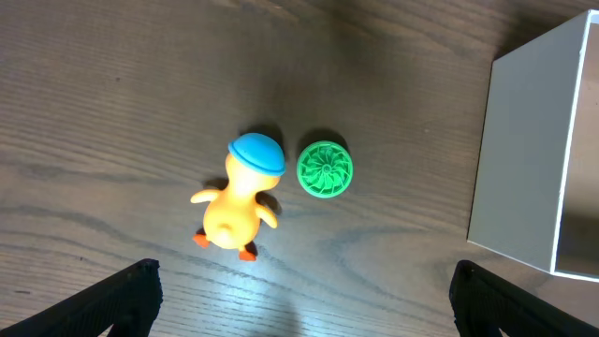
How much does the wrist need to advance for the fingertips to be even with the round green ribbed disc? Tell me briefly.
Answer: Looks like 177 mm.
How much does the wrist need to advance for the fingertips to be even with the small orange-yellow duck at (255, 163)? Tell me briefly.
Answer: Looks like 157 mm.
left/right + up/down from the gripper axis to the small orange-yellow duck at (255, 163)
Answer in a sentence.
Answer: The gripper should go 38 mm to the left and 34 mm down.
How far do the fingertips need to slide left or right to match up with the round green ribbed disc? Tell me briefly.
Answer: Something like 22 mm to the right.
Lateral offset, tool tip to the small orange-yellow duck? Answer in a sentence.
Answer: I'd say 38 mm to the left.
